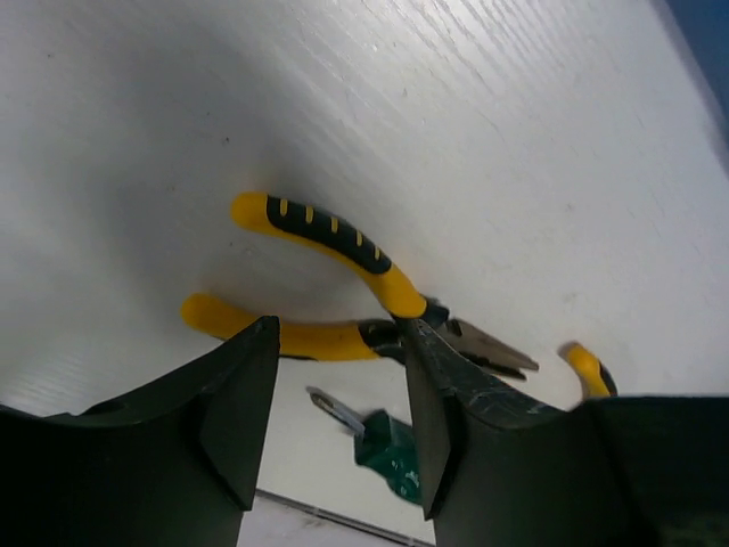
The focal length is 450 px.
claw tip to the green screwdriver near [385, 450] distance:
10.1 centimetres
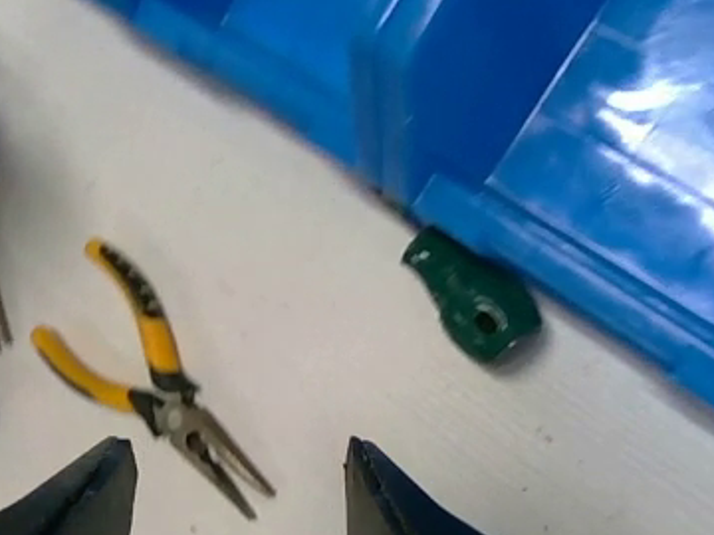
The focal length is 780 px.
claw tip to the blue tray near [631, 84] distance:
22.5 centimetres
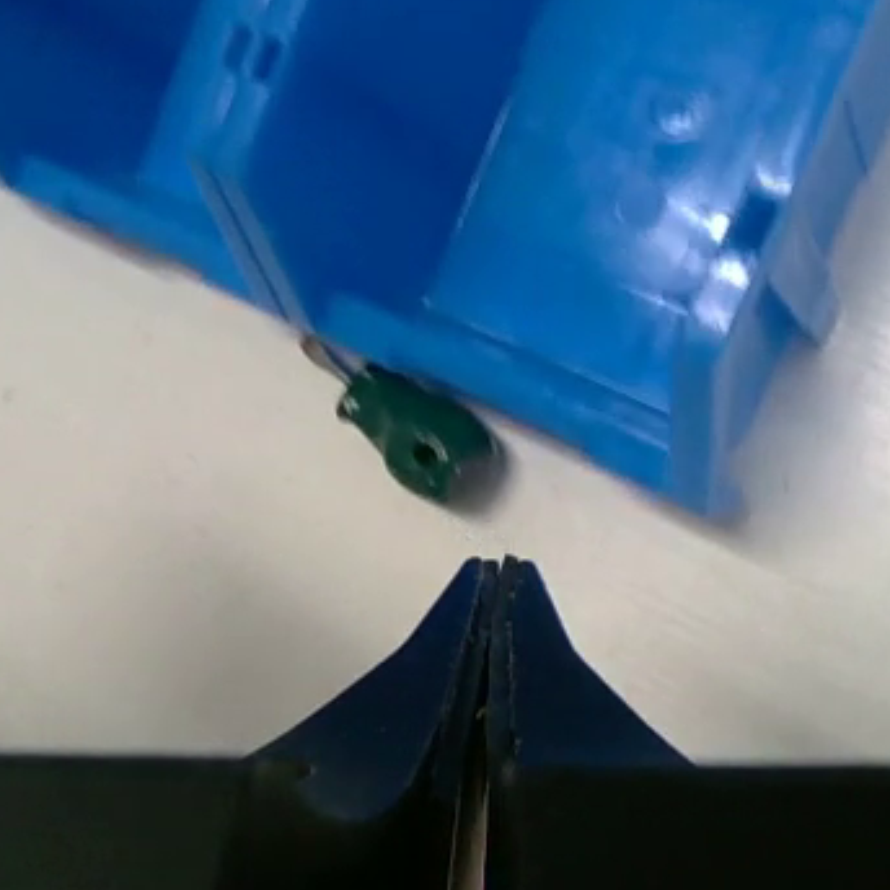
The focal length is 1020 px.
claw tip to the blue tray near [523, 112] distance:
25.0 centimetres
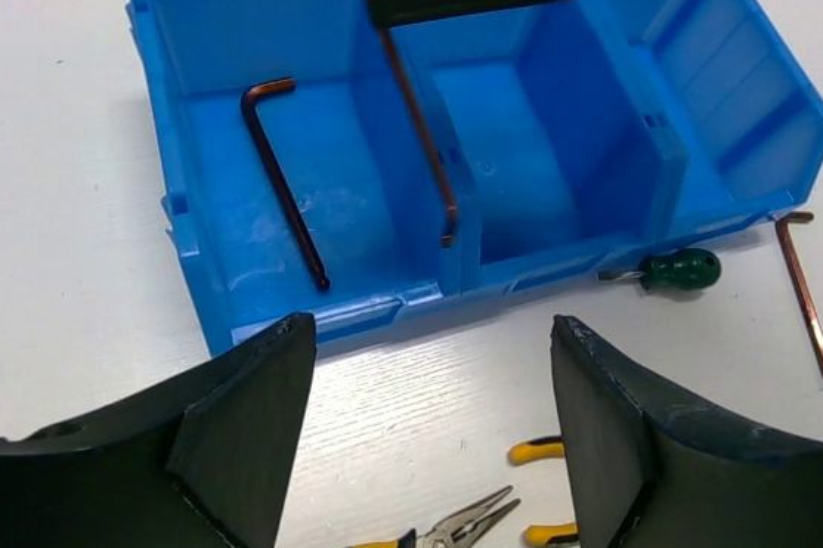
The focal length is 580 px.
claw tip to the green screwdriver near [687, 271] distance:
35.1 centimetres
